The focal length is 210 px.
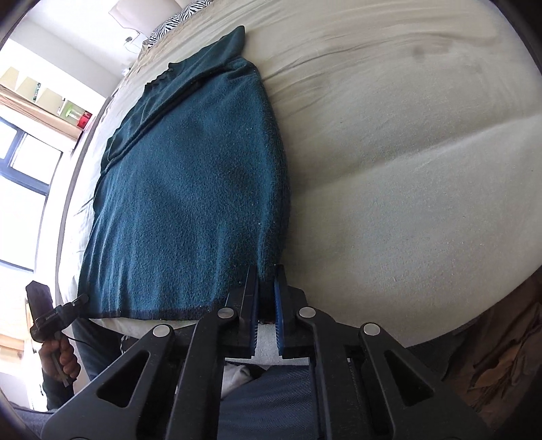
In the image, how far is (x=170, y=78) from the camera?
38.3cm

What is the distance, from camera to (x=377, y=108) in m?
0.14

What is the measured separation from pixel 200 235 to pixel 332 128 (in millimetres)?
150

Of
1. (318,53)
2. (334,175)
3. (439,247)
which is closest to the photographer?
(439,247)

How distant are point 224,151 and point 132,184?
19.0 centimetres

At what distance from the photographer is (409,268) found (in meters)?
0.11

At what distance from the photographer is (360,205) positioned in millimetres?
134

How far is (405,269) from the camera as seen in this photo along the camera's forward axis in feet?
0.36

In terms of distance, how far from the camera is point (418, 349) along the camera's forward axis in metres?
0.09

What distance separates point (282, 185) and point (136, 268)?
0.21 metres

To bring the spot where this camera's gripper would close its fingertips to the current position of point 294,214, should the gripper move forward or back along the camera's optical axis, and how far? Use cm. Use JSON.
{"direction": "forward", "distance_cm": 2.6}

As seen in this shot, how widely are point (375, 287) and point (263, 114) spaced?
0.18 meters

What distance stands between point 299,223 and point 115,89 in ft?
8.79

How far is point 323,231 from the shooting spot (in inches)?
5.57

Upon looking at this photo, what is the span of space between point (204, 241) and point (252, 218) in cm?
5.2

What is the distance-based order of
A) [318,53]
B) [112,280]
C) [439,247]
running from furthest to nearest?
[112,280] → [318,53] → [439,247]

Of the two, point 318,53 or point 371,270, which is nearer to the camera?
point 371,270

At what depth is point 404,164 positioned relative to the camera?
0.12 m

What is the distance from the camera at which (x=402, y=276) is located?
0.11 metres

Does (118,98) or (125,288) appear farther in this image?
(118,98)

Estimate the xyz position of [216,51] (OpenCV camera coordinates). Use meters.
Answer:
(-0.099, -0.330, 0.305)

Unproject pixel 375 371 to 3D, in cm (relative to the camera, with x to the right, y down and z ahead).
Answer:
(3.3, 4.6, 4.5)

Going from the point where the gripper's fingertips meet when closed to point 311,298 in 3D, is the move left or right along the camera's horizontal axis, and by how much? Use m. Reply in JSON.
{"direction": "right", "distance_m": 0.029}

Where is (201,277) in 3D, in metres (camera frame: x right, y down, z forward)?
(-0.058, 0.050, 0.174)

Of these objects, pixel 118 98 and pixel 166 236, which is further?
pixel 118 98

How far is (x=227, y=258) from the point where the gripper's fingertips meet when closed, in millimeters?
47

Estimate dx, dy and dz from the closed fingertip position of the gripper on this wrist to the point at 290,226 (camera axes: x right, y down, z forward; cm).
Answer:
(1.6, -3.1, 2.5)
